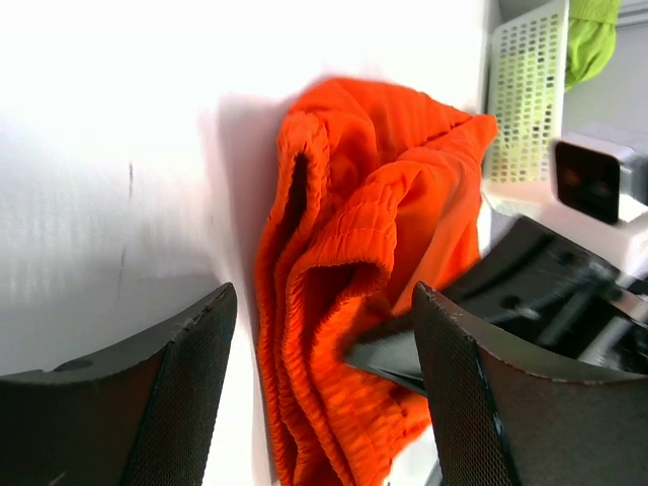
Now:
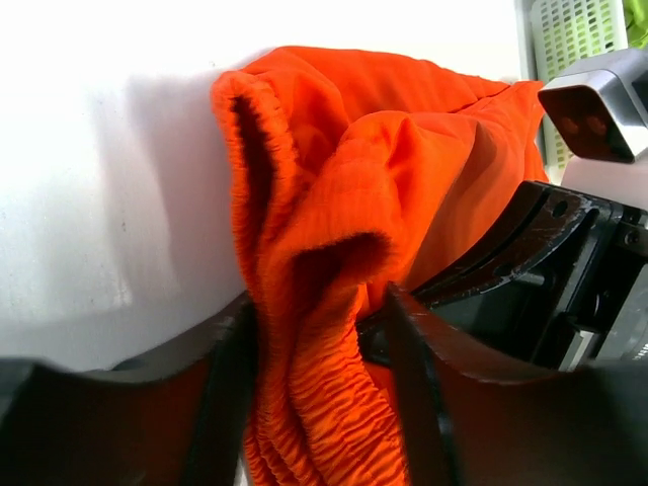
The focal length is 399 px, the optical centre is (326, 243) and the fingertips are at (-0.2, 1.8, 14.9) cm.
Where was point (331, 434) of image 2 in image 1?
[343, 407]
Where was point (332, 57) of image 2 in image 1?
[367, 89]
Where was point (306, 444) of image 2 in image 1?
[324, 411]
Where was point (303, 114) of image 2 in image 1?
[343, 147]
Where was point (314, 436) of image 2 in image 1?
[329, 406]
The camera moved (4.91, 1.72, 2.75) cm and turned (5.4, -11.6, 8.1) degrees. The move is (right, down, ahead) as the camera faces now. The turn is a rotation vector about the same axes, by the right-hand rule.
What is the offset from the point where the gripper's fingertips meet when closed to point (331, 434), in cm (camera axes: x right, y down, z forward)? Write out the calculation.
In image 1: (343, 407)
Lens distortion: small
Corrected for the turn = (343, 407) rotated by (-5.4, 11.6, -8.1) degrees = (456, 450)
Disparity in x = 456 - 331 = 125 px
Pixels from centre = 456 - 326 = 130 px
Depth = (focal length × move right - pixels from centre × move ahead) / disparity = (399 × 4.91 - 130 × 2.75) / 125 = (1959.09 - 357.5) / 125 = 1601.59 / 125 = 12.8 cm
Right of the camera = (x - centre x) × depth / focal length = (331 - 326) × 12.8 / 399 = 0.2 cm
Down from the camera = (y - centre y) × depth / focal length = (434 - 243) × 12.8 / 399 = 6.1 cm
Offset = (right, down, depth) - fingertips = (0.2, 6.1, 12.8) - (-0.2, 1.8, 14.9) = (0.4, 4.3, -2.1) cm
Between the fingers? maybe
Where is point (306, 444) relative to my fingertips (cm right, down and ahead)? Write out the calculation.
In image 1: (324, 411)
Lens distortion: small
Corrected for the turn = (324, 411) rotated by (-5.4, 11.6, -8.1) degrees = (436, 455)
Disparity in x = 436 - 306 = 130 px
Pixels from centre = 436 - 326 = 110 px
Depth = (focal length × move right - pixels from centre × move ahead) / disparity = (399 × 4.91 - 110 × 2.75) / 130 = (1959.09 - 302.5) / 130 = 1656.59 / 130 = 12.7 cm
Right of the camera = (x - centre x) × depth / focal length = (306 - 326) × 12.7 / 399 = -0.6 cm
Down from the camera = (y - centre y) × depth / focal length = (444 - 243) × 12.7 / 399 = 6.4 cm
Offset = (right, down, depth) - fingertips = (-0.6, 6.4, 12.7) - (-0.2, 1.8, 14.9) = (-0.4, 4.6, -2.2) cm
Between the fingers? no
